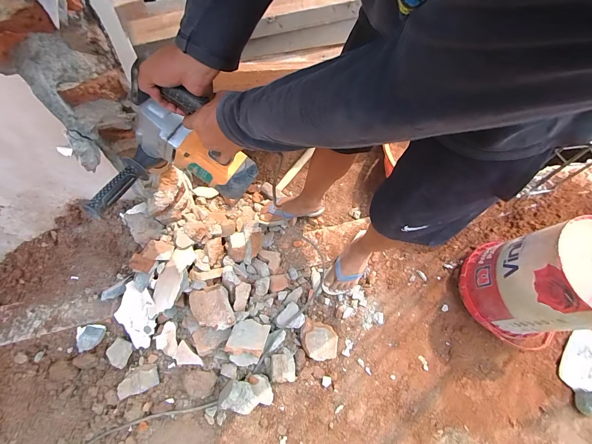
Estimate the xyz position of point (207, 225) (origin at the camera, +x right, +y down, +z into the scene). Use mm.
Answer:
(-290, 10, 988)

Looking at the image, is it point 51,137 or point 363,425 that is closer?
point 51,137

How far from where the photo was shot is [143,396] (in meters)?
0.879

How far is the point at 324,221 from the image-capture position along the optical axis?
1157 millimetres

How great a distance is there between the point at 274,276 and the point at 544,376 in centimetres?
95.6

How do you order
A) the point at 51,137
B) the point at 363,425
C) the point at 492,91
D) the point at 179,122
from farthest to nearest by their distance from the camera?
the point at 363,425 > the point at 51,137 > the point at 179,122 > the point at 492,91

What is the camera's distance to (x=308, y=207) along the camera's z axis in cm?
106.6

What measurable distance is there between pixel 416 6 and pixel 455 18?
0.041 m

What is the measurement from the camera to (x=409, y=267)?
111.7 cm

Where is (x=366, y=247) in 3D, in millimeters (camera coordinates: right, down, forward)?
(209, 74, 894)

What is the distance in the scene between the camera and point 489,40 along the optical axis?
14.0 cm

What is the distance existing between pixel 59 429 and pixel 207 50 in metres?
1.118

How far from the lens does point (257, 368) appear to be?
92.4 cm

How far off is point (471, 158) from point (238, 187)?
0.381 meters

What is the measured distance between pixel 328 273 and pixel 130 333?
0.656 meters

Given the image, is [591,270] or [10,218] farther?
[10,218]

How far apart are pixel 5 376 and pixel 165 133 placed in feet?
3.181

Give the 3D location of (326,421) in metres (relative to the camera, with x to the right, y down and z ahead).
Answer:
(0.092, 0.596, 0.899)

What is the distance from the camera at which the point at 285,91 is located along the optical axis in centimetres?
31.9

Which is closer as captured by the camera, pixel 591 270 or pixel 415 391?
pixel 591 270

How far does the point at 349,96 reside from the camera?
24.8 centimetres

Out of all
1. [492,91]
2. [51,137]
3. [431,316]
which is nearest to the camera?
[492,91]

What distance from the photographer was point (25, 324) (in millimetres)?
952
